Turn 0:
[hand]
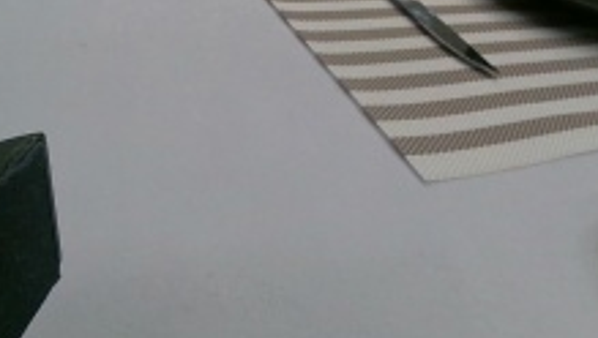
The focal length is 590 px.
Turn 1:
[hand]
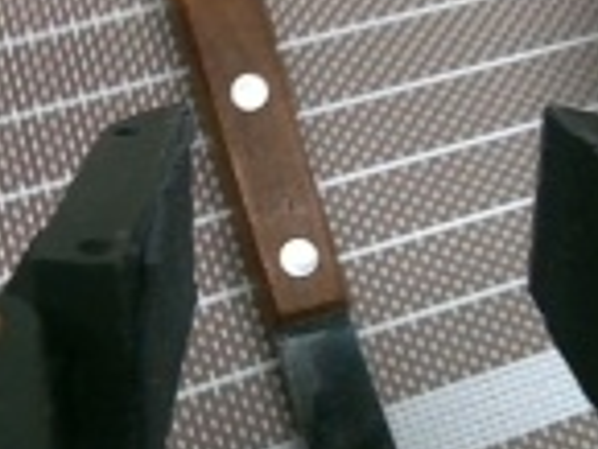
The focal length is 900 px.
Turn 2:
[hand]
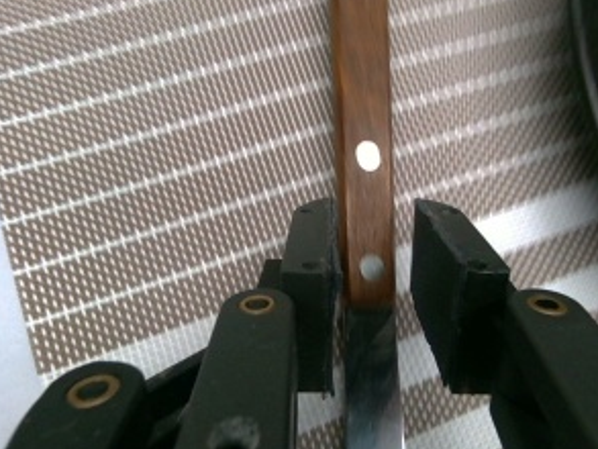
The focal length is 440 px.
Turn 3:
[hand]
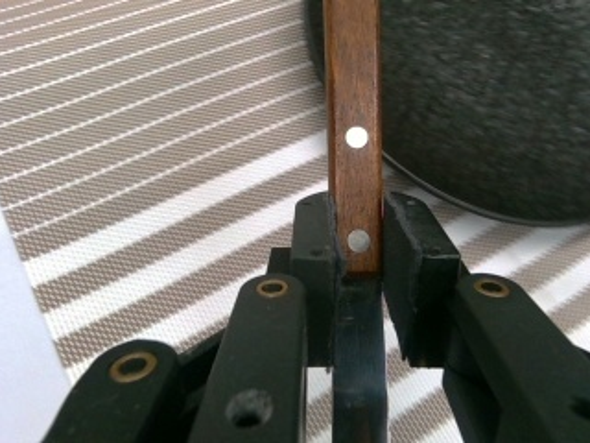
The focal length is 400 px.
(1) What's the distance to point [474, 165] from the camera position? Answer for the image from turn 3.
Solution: Approximately 176 mm.
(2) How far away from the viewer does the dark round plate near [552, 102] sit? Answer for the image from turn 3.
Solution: Approximately 199 mm.
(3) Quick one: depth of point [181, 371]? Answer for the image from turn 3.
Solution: Approximately 64 mm.
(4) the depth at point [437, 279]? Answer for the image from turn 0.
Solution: Approximately 190 mm.
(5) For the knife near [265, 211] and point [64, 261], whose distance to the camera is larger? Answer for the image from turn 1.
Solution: The knife near [265, 211].
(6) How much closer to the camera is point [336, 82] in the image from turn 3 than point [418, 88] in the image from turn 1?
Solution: 60 mm.
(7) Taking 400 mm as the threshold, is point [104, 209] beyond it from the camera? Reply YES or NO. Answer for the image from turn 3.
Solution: NO.
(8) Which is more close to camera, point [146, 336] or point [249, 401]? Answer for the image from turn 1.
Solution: Point [146, 336].
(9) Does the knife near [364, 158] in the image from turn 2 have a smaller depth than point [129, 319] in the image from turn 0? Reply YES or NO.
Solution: YES.
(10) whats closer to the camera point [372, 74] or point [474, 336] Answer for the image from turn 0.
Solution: Point [474, 336].
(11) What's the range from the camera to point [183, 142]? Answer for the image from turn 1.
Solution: Approximately 100 mm.
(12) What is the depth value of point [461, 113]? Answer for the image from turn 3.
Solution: Approximately 190 mm.
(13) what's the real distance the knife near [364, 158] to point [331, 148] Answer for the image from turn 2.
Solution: Approximately 26 mm.
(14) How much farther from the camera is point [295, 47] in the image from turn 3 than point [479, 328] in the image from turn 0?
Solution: 31 mm.
